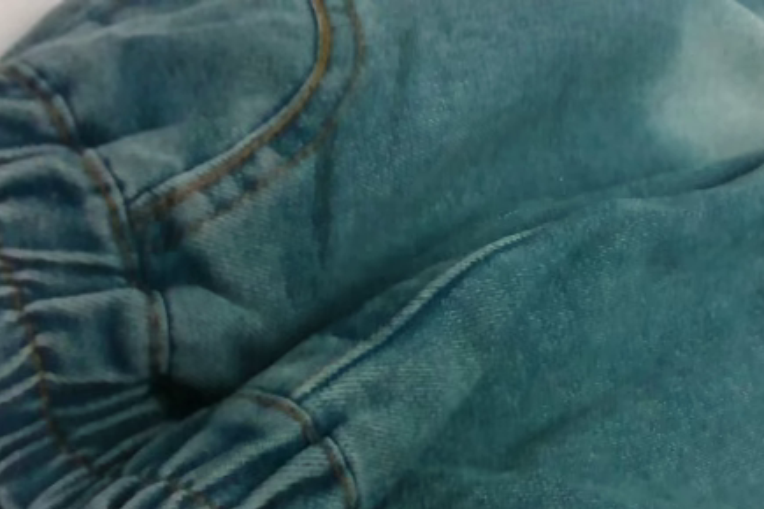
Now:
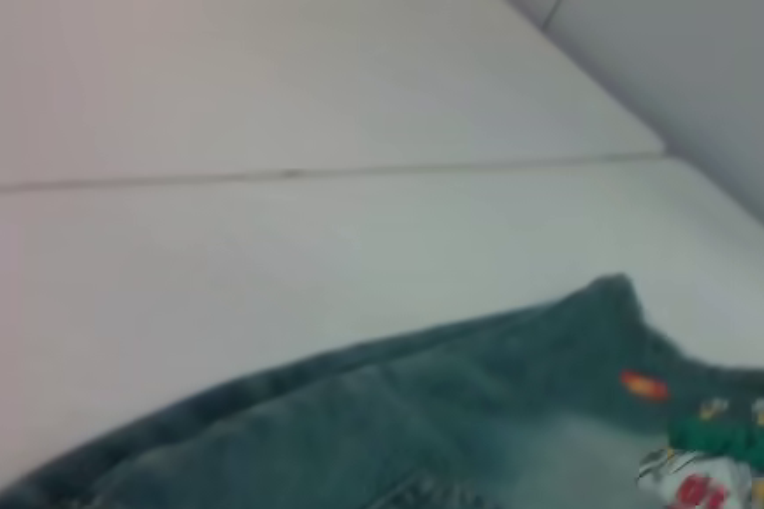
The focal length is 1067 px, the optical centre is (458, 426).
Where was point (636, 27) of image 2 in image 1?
out of view
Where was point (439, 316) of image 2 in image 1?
out of view
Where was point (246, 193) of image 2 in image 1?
out of view
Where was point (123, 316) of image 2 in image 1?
out of view
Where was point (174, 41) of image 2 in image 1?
out of view
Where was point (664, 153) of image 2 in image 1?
out of view
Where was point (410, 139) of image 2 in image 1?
out of view
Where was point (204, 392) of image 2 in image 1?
out of view
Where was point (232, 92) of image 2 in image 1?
out of view
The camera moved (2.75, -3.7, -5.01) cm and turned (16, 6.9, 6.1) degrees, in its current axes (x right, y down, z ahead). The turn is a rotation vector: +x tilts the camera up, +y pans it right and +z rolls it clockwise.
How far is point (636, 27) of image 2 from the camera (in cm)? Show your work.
Match in image 1: out of view, so can't triangulate
Depth by eye ≈ 95.1 cm
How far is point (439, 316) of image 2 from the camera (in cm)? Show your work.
Match in image 1: out of view, so can't triangulate
Depth by eye ≈ 53.3 cm
